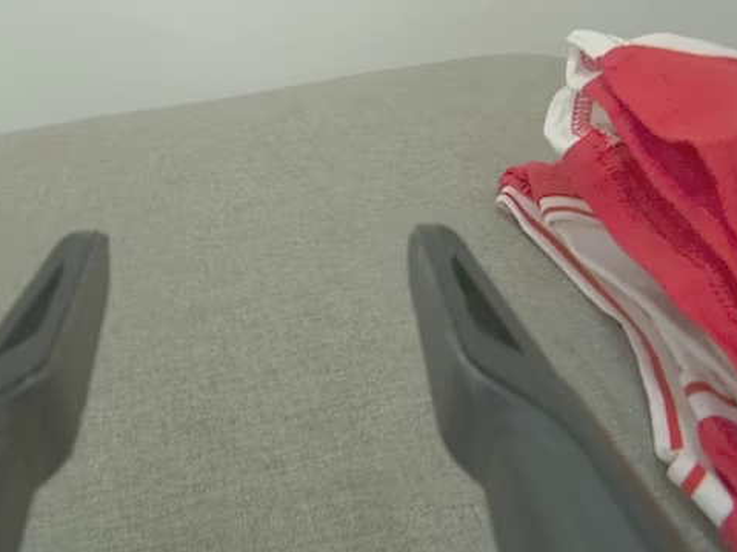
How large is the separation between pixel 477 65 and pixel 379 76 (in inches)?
2.59

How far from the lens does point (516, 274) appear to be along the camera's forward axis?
30.0 centimetres

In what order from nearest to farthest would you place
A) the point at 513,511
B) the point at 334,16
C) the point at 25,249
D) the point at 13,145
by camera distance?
the point at 513,511, the point at 25,249, the point at 13,145, the point at 334,16

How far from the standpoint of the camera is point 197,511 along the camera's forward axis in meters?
0.21

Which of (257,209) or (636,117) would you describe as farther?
(257,209)

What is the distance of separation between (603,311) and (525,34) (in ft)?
1.51

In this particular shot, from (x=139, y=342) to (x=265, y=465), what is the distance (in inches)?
2.80

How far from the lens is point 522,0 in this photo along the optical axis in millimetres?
662

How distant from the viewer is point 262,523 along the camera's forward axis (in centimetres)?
21.3

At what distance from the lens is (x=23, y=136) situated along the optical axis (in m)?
0.42

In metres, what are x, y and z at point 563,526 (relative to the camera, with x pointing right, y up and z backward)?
(0.018, -0.023, -0.073)

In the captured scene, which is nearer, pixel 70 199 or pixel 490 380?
pixel 490 380

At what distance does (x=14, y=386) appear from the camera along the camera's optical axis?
75mm

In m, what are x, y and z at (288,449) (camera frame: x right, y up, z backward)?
(-0.024, -0.052, -0.232)

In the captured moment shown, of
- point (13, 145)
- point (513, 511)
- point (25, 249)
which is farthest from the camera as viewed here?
point (13, 145)

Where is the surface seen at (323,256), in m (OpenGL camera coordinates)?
(-0.018, 0.009, -0.308)

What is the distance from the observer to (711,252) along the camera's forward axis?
0.23 meters

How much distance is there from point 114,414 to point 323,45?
0.46 meters

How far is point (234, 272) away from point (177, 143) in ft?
0.44

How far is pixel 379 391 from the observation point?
252 mm

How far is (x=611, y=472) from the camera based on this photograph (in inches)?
3.00

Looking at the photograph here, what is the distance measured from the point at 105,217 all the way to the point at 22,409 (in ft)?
0.90
